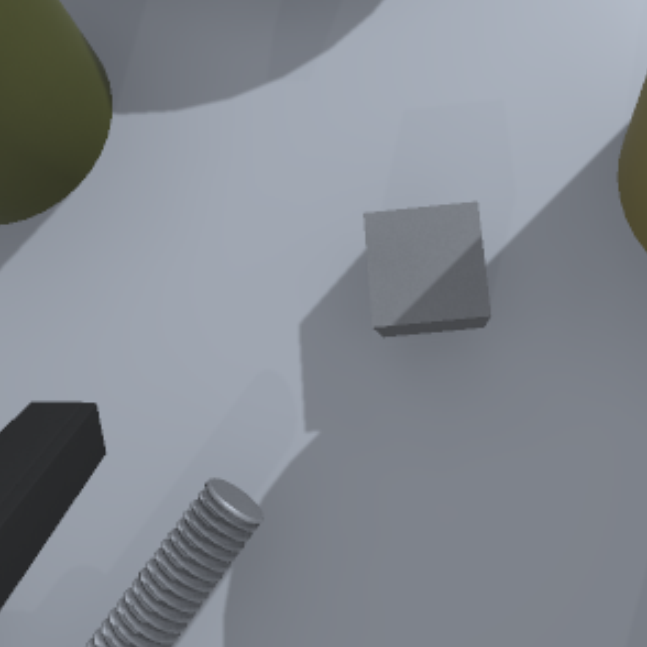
Q: Distance from the end of the fingers to the cube near (425, 269), please. A rough figure will do.
A: 0.05 m
Q: Distance from the end of the fingers to the bolt, please. A rough figure will do.
A: 0.08 m
Q: Distance from the end of the fingers to the spot at pixel (247, 417), please. A rough figure will do.
A: 0.08 m
Q: Distance from the end of the fingers to the spot at pixel (16, 410), please. A rough figure will do.
A: 0.13 m
